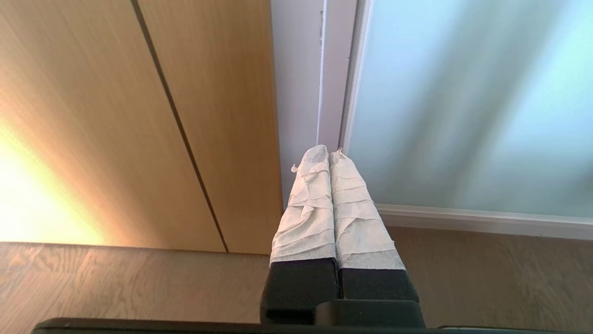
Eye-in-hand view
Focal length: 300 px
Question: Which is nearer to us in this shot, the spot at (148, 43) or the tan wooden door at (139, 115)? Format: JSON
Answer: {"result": "spot at (148, 43)"}

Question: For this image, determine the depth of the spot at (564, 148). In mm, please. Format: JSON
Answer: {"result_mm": 672}

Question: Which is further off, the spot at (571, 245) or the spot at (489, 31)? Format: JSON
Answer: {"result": "spot at (571, 245)"}

